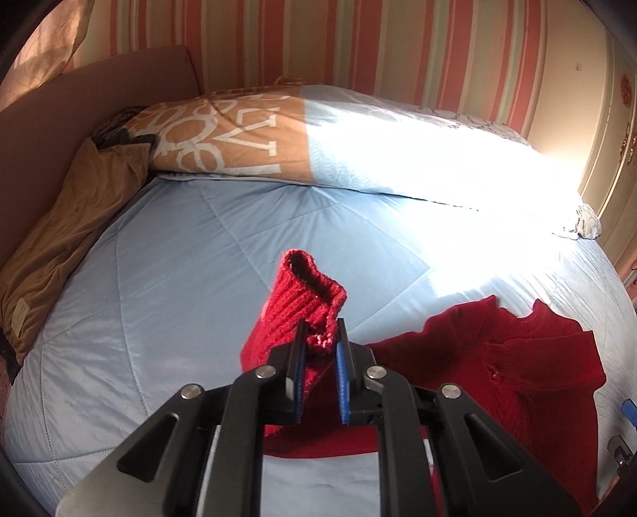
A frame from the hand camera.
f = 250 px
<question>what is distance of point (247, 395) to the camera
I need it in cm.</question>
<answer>Approximately 6 cm.</answer>
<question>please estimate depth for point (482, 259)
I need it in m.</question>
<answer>Approximately 0.42 m.</answer>
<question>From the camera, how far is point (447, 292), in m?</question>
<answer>Approximately 0.37 m.</answer>
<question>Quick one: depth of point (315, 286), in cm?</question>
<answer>Approximately 13 cm.</answer>
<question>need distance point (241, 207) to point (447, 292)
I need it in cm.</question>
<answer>Approximately 43 cm.</answer>
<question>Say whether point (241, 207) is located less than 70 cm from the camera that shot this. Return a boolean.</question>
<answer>True</answer>
